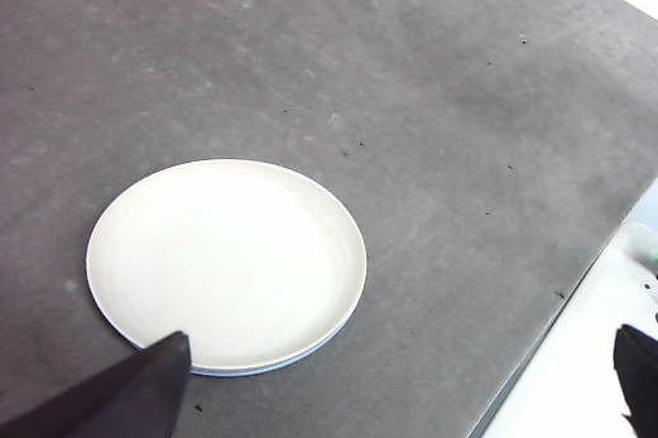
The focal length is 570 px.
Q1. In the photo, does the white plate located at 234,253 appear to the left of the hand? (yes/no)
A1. yes

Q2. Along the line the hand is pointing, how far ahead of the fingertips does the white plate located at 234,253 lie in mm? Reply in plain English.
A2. I'd say 327 millimeters.

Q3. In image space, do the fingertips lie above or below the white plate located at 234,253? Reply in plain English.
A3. The fingertips appear below the white plate located at 234,253 in the image.

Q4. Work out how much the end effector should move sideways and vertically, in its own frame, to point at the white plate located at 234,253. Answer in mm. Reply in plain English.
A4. Go 142 millimeters to the left and 132 millimeters down.

